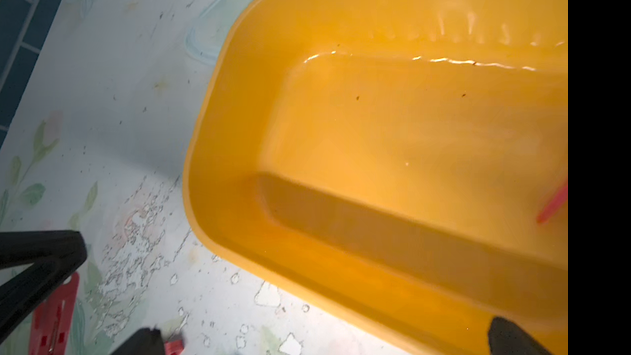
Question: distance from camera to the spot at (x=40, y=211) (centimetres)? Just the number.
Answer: 43.7

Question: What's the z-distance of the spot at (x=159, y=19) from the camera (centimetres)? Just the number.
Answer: 39.0

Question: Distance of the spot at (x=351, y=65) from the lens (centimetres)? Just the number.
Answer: 24.5

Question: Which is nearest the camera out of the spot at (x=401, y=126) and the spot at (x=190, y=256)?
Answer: spot at (x=401, y=126)

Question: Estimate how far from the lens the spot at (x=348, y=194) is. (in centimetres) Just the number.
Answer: 23.2

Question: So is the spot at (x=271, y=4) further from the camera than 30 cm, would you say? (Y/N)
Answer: N.

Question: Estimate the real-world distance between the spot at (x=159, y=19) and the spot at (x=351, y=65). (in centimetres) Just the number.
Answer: 25.8

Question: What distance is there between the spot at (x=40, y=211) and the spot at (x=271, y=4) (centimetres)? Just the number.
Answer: 38.2

